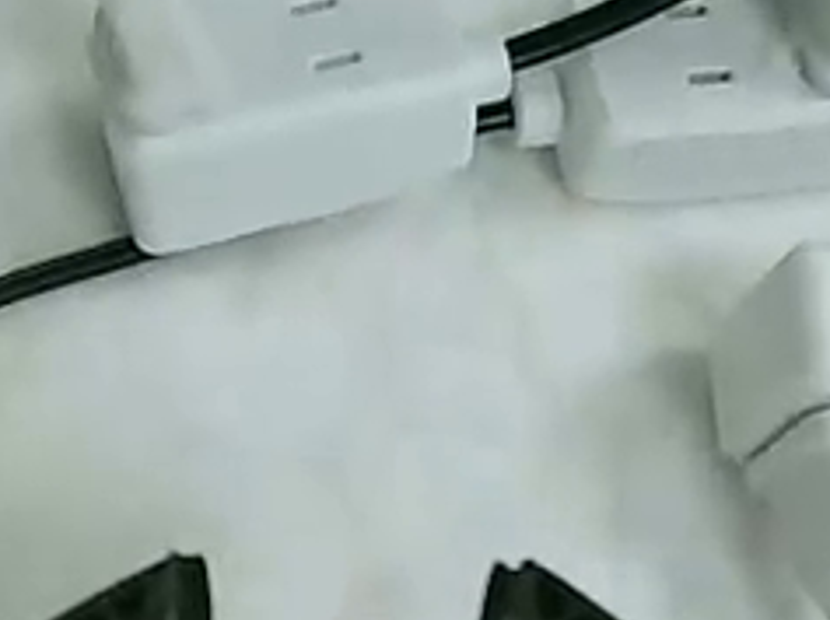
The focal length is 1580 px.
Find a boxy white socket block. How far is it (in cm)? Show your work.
Position in the image: (341, 92)
Edge pixels: (108, 145), (499, 48)
Size in the image = sqrt((499 - 108)^2 + (145 - 48)^2) = 403 px
Actual size ≈ 5.8 cm
Distance = focal length * actual size / size in the image = 1580 * 5.8 / 403 = 22.7 cm
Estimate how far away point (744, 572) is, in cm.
21.5
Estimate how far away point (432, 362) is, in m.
0.224
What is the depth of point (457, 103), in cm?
22.5
